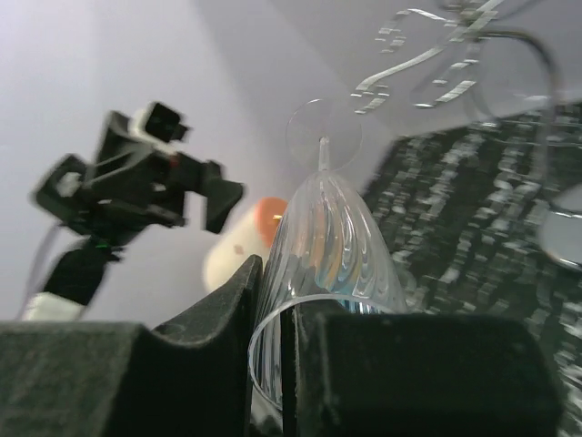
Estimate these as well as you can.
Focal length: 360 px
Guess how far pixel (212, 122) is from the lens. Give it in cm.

80cm

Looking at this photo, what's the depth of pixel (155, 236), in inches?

30in

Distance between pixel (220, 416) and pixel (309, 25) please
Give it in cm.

93cm

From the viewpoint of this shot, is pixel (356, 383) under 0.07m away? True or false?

true

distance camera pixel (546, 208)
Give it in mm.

477mm

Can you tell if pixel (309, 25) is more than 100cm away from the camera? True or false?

false

